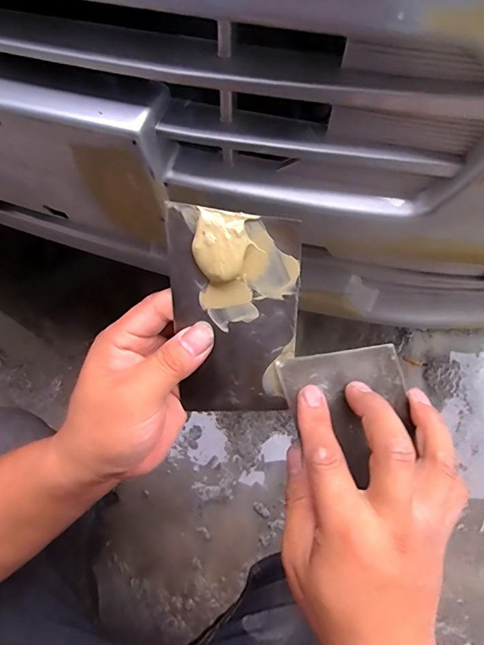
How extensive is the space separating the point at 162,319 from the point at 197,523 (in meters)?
0.638

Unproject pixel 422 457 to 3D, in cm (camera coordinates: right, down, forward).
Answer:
(10.2, 7.6, 24.5)

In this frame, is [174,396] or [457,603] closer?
[174,396]

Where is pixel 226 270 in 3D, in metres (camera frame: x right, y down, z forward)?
(-0.008, -0.028, 0.229)

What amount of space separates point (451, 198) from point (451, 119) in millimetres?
48

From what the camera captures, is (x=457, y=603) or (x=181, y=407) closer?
(x=181, y=407)

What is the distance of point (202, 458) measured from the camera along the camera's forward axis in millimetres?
812

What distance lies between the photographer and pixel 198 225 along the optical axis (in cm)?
22.4

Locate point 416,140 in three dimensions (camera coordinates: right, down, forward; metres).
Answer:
(0.102, -0.107, 0.246)

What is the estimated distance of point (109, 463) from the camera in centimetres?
23.6

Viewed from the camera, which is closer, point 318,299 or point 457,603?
point 318,299

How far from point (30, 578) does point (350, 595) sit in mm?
333

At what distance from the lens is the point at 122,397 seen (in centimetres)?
23.2

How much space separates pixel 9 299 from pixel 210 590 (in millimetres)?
823

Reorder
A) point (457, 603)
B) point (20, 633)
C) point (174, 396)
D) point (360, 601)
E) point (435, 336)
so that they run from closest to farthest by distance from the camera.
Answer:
point (360, 601) < point (174, 396) < point (20, 633) < point (457, 603) < point (435, 336)

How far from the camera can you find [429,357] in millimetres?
867

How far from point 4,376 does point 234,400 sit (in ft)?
2.525

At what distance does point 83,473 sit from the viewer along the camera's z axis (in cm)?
24.1

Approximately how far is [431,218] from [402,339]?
2.113 feet

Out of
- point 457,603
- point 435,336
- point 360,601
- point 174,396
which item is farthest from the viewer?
point 435,336

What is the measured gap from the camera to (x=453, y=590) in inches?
28.73

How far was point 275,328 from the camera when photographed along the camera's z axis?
0.257 metres

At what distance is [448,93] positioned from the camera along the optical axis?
217 millimetres
